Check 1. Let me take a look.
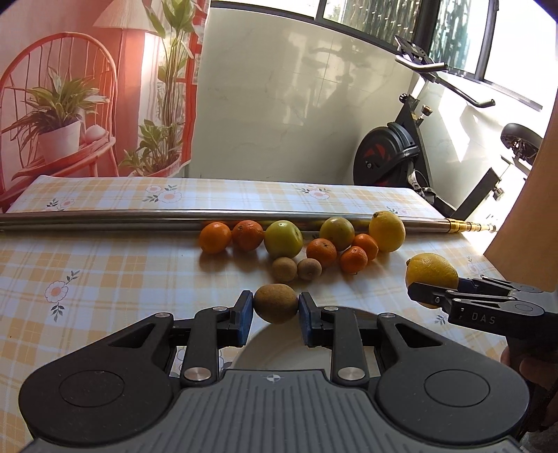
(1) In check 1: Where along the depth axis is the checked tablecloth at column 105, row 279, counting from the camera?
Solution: 0.237 metres
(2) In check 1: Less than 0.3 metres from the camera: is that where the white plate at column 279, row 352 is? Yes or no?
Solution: yes
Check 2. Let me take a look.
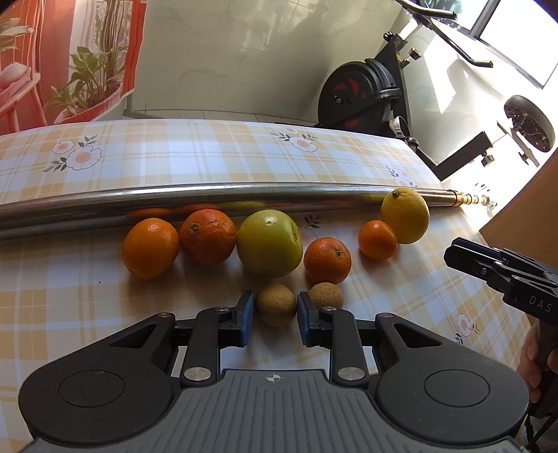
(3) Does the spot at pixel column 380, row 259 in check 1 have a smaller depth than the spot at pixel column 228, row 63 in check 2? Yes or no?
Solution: yes
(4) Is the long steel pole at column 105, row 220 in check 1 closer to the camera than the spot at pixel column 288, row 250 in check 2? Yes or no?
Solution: no
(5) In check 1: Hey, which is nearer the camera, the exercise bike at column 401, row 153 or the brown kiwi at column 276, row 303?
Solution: the brown kiwi
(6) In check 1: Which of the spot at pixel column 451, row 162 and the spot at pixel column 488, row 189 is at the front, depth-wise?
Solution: the spot at pixel column 488, row 189
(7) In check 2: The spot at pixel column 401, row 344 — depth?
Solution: 0.070 metres
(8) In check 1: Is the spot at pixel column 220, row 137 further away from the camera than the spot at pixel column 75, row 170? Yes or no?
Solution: yes
